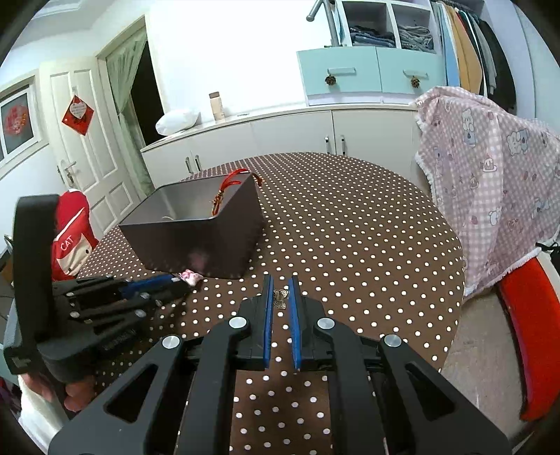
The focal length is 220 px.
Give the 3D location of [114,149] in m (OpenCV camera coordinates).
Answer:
(-1.643, -0.783, 1.584)

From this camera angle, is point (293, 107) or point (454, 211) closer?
point (454, 211)

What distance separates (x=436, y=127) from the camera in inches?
26.14

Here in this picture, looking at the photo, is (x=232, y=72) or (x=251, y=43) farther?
(x=232, y=72)

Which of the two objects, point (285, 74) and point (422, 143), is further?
point (285, 74)

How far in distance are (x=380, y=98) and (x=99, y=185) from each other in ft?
7.140

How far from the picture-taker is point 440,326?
0.112m

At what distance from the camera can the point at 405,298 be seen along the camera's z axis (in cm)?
14.1

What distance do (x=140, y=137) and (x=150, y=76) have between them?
2.478 ft

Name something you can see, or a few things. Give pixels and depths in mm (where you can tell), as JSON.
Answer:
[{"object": "red garment", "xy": [70, 231]}, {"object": "box", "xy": [196, 231], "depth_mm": 164}, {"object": "charm", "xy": [191, 277], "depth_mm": 192}, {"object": "red seat", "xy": [536, 333]}]

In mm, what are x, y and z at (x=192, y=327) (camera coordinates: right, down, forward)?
(-72, 82, 155)

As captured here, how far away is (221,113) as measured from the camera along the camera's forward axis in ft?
3.978

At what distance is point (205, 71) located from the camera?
1.152 meters

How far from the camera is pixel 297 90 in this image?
116.8 centimetres

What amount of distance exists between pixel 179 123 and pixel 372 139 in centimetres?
119.5

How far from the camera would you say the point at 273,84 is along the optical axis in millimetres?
1166

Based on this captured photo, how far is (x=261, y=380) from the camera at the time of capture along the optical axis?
114 mm

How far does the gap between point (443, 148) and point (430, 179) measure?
0.593 ft
